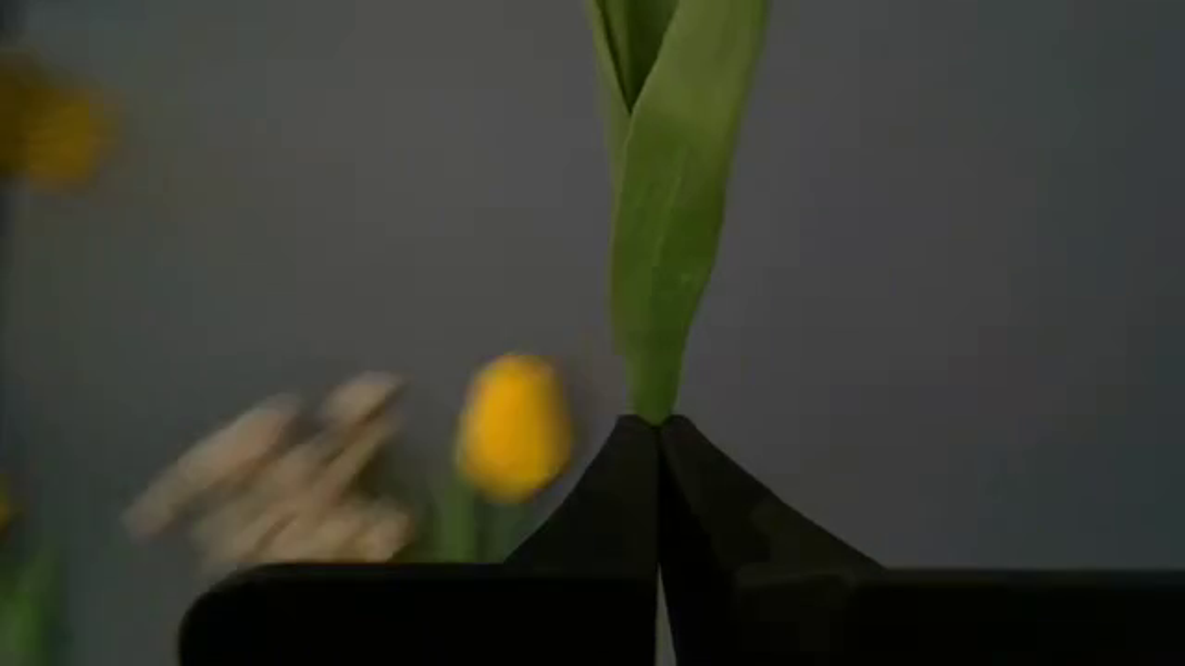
Could you tell me the width of the yellow tulip at pixel (515, 426), in millimetres? Roughly is fine.
40

